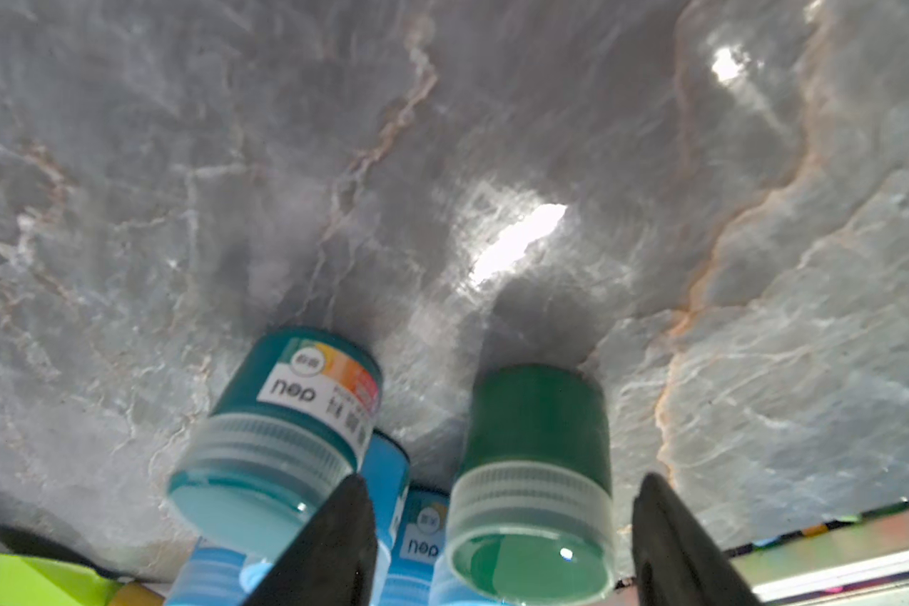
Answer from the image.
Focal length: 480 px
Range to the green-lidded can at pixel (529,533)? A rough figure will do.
8 cm.
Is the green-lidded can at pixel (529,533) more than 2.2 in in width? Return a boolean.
False
